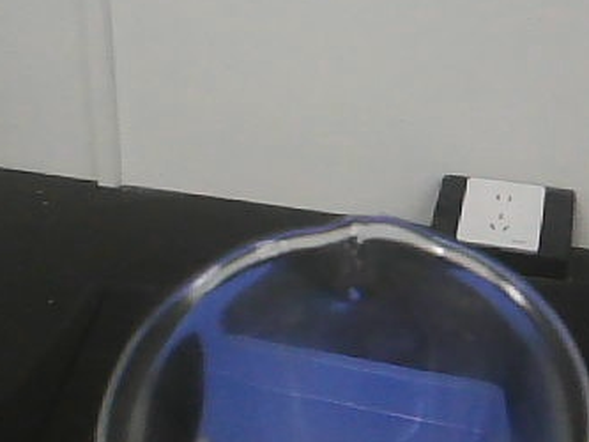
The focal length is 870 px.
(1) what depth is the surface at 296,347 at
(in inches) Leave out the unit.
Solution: 4.4
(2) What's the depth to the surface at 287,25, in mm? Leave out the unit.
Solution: 996
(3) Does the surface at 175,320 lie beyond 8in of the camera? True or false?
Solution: false
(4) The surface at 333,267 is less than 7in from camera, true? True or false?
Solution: true
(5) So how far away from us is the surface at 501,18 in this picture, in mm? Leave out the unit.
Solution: 909
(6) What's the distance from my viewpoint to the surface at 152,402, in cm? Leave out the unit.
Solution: 9.8
